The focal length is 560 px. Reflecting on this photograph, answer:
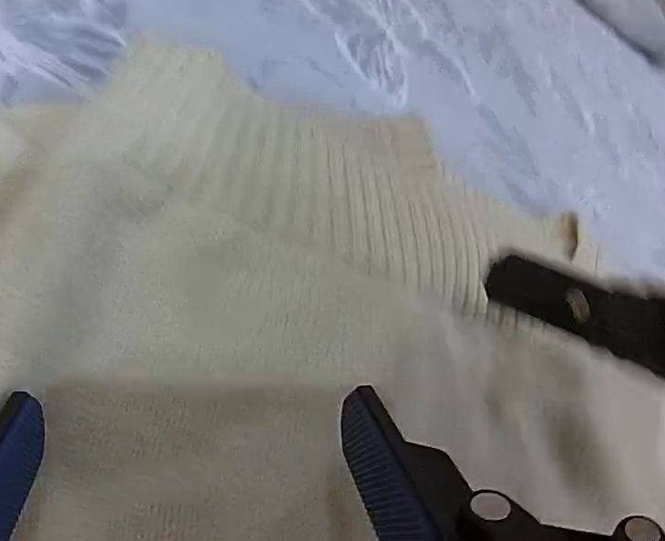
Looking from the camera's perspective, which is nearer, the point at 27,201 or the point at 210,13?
the point at 27,201

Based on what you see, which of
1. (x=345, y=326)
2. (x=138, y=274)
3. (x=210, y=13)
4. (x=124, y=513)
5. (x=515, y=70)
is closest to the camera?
(x=124, y=513)

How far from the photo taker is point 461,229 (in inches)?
8.61

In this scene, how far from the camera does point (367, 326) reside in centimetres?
17.4

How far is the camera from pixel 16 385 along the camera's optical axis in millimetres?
109

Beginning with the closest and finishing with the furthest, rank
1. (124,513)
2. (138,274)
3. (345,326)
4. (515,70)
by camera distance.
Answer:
(124,513) → (138,274) → (345,326) → (515,70)

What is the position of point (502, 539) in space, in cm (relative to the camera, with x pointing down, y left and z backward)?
(3.8, -2.6, -7.2)

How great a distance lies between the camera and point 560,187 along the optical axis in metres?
0.39

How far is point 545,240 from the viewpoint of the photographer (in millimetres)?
307

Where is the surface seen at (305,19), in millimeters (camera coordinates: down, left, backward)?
(-144, 10, -303)

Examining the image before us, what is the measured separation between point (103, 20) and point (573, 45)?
66.2 cm

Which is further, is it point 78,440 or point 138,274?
point 138,274

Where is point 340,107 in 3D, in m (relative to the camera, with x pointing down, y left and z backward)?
(-0.081, -0.006, -0.276)

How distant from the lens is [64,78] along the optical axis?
18.7 cm

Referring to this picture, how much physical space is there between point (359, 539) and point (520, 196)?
0.853 ft

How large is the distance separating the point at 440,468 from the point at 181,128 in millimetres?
122

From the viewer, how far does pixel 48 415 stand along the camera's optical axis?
112mm

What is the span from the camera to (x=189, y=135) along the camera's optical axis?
0.16 meters

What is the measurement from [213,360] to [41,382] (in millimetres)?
44

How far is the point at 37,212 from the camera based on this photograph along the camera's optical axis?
0.13 meters

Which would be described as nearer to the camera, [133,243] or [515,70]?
[133,243]

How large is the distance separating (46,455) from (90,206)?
64 millimetres

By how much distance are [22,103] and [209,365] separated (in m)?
0.12
